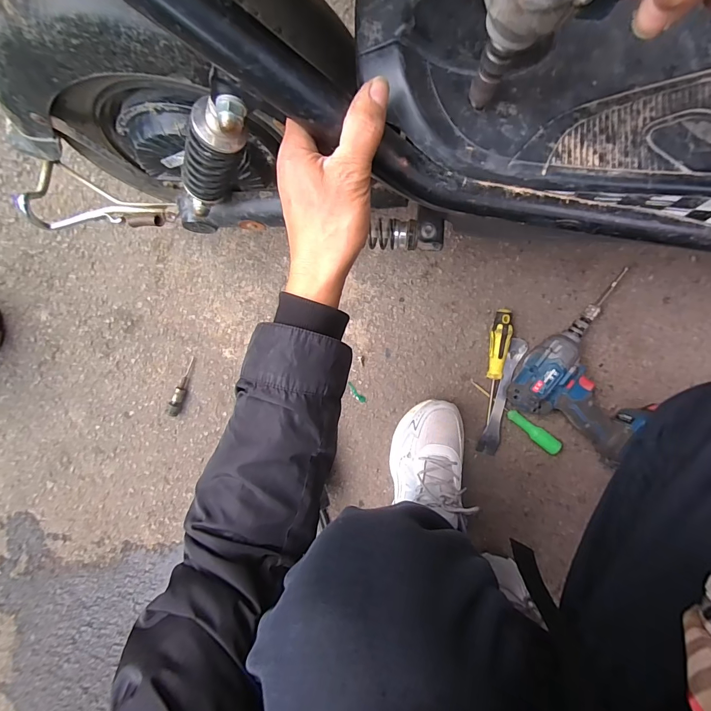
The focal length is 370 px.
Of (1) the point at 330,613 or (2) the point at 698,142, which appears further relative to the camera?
(2) the point at 698,142

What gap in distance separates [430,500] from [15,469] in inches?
30.20

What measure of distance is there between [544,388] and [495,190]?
0.35 m

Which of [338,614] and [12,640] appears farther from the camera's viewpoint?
[12,640]

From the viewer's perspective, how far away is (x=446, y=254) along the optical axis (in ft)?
1.98

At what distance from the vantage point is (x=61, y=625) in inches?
27.93

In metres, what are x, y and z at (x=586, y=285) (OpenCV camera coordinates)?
(0.368, -0.111, 0.584)

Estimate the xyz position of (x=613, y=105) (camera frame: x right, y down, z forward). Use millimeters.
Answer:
(209, -202, 296)

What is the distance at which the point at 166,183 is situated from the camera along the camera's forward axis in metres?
0.41

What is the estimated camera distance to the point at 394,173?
0.28 metres

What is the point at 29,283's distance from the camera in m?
0.67

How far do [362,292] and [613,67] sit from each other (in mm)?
401

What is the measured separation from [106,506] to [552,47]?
909mm

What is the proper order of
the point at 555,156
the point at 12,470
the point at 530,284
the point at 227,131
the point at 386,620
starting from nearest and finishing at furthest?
the point at 386,620 < the point at 227,131 < the point at 555,156 < the point at 530,284 < the point at 12,470

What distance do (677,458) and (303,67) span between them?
522mm

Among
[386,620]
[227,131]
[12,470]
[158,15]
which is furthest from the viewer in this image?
[12,470]

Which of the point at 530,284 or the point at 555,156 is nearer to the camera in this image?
the point at 555,156

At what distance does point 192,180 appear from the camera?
0.35 metres

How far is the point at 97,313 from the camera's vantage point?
664 millimetres

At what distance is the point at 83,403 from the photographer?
0.68 metres

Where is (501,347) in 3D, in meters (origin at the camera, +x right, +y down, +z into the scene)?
(0.231, -0.013, 0.579)

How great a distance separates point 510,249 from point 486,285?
0.222ft

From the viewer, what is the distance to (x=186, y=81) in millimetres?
310
